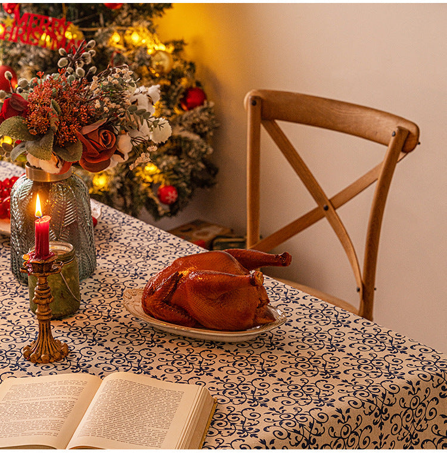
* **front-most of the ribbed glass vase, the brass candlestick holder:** the brass candlestick holder
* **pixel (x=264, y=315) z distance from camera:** 157 cm
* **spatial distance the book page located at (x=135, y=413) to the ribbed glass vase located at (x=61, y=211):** 52 cm
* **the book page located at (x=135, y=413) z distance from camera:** 136 cm
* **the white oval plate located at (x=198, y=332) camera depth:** 156 cm
